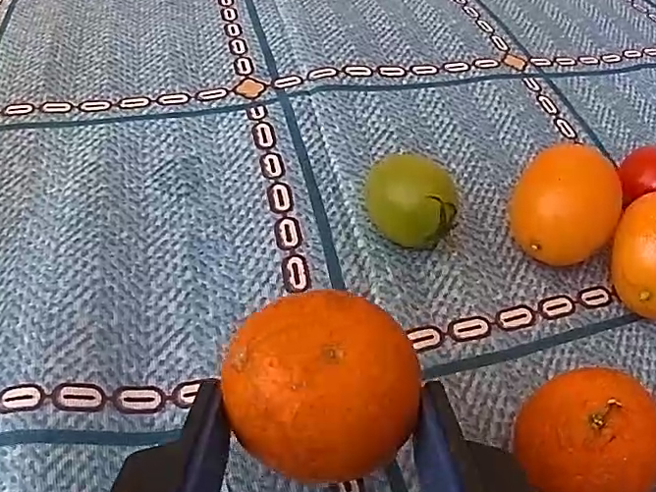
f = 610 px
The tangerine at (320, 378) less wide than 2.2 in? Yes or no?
Yes
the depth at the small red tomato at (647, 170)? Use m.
0.194
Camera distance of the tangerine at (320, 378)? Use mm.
100
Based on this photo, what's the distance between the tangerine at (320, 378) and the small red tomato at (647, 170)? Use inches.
6.3
